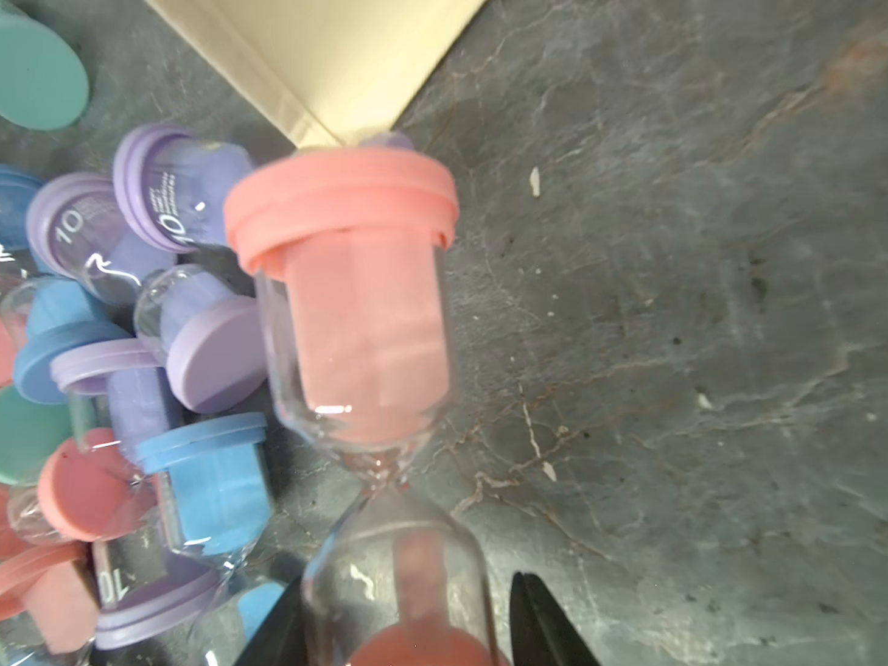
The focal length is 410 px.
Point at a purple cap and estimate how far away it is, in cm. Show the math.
Location: (156, 607)
Edge pixels: (141, 587), (170, 628)
Span in the image = sqrt((170 - 141)^2 + (628 - 587)^2) = 50 px
Physical span: about 1.7 cm
Depth = focal length * physical span / span in the image = 410 * 1.7 / 50 = 13.9 cm
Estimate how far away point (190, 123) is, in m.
0.19
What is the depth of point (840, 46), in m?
0.11
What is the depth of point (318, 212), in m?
0.07
